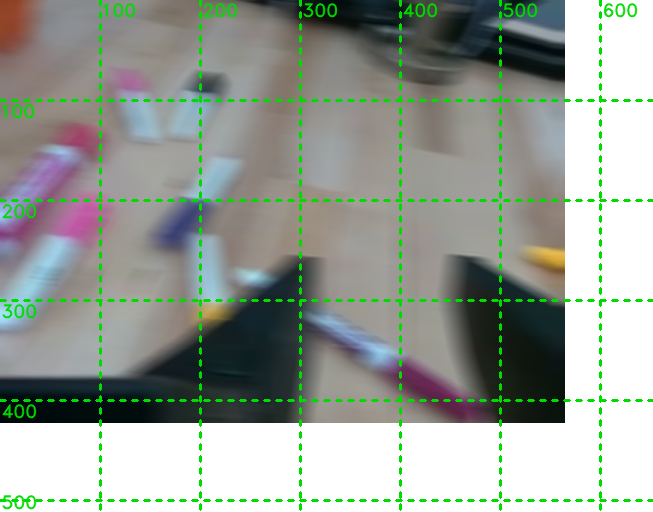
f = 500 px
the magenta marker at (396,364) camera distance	9.3 inches
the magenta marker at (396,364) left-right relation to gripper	Right
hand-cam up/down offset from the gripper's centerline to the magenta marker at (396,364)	4.0 inches down
